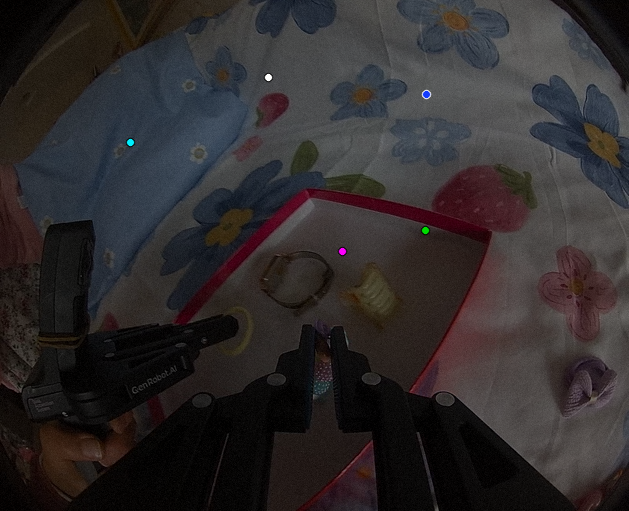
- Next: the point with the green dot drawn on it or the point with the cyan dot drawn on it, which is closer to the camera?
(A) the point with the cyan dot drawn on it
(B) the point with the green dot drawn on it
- B
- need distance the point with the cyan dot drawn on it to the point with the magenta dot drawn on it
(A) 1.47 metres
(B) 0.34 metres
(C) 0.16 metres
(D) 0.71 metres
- D
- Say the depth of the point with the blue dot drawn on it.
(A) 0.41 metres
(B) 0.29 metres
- B
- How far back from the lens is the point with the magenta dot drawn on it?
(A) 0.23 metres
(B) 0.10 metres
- A
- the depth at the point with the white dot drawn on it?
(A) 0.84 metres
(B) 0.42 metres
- B
